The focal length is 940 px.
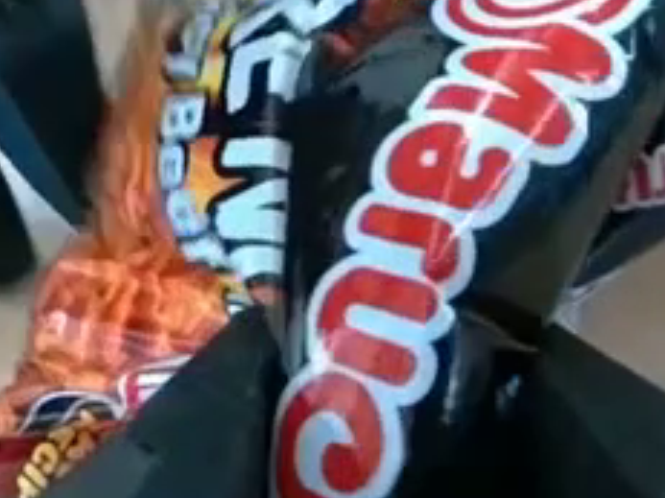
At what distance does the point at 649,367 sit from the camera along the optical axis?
126 millimetres

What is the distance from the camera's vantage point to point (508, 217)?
8.7 centimetres

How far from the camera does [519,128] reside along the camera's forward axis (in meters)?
0.09

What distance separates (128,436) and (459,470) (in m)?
0.03

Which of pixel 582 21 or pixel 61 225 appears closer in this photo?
pixel 582 21

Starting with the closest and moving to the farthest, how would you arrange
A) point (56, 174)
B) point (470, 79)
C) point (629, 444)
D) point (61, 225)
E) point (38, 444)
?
point (629, 444), point (470, 79), point (38, 444), point (56, 174), point (61, 225)

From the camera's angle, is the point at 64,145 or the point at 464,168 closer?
the point at 464,168

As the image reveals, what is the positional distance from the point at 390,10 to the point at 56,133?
7.7cm

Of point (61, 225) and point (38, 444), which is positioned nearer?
point (38, 444)

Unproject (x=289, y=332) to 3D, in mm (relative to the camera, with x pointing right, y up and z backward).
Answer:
(-4, -8, -90)

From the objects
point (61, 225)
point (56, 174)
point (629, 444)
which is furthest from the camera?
point (61, 225)

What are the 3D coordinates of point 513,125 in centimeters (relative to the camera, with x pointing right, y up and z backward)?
(1.7, 1.2, -8.9)

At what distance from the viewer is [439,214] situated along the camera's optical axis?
8.8cm

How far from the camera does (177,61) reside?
4.91 inches

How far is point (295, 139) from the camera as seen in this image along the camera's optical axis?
0.331 ft

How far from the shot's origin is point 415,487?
83mm

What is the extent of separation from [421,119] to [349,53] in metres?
0.01

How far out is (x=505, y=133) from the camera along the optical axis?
0.09 meters

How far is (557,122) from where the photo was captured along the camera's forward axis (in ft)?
0.29

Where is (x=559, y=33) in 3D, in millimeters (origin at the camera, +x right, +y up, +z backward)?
(22, 21, -92)

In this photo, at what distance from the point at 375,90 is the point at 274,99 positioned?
1.5cm

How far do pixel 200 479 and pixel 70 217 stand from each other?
104mm

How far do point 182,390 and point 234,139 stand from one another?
0.127 feet
